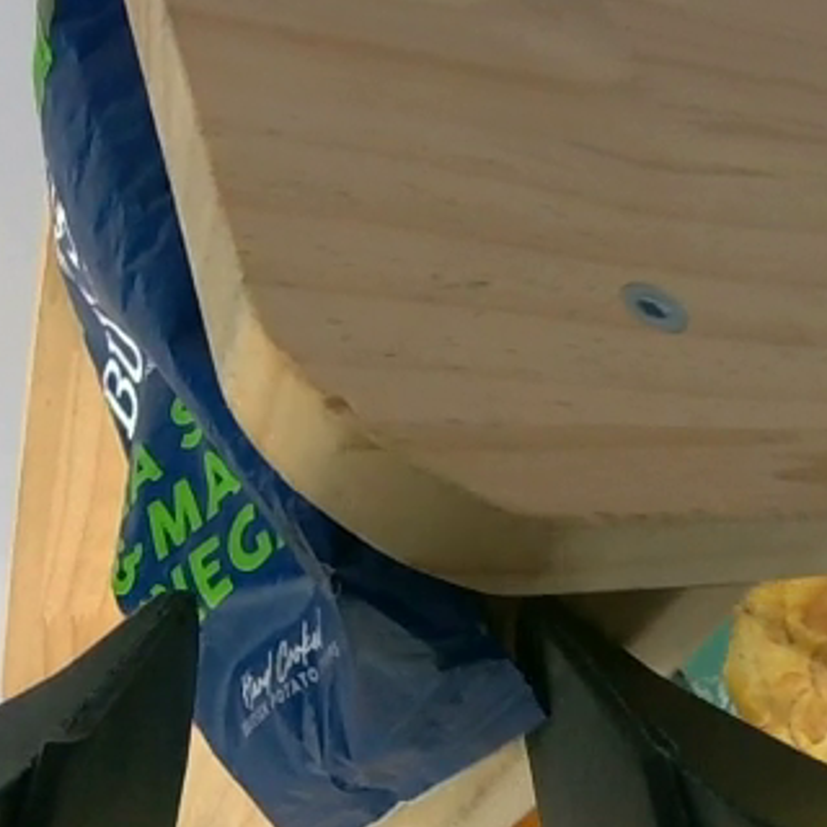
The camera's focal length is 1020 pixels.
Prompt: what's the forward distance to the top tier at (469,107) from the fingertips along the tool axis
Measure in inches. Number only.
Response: 2.6

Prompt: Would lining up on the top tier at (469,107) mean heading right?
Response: Yes.

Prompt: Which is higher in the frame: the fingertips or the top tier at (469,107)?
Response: The top tier at (469,107).

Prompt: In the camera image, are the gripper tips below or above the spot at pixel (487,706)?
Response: Above.

